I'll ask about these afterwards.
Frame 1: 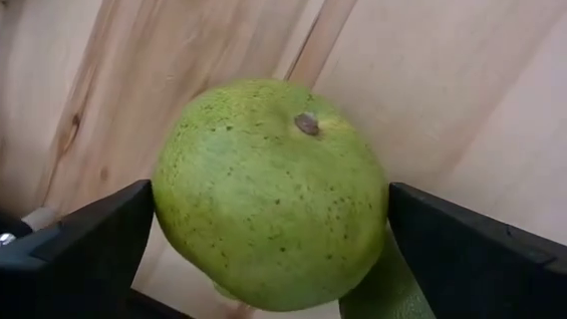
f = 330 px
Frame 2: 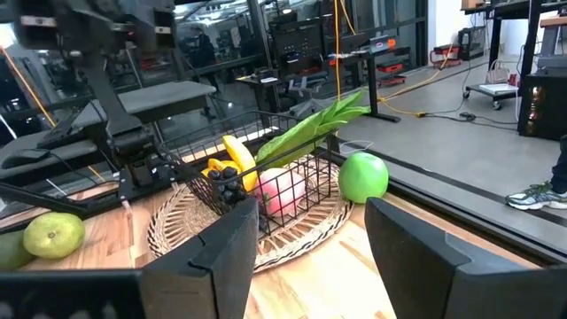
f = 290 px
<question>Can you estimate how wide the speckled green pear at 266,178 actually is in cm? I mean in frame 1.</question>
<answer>6.9 cm.</answer>
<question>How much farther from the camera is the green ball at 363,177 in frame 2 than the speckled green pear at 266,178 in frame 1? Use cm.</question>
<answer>36.5 cm.</answer>
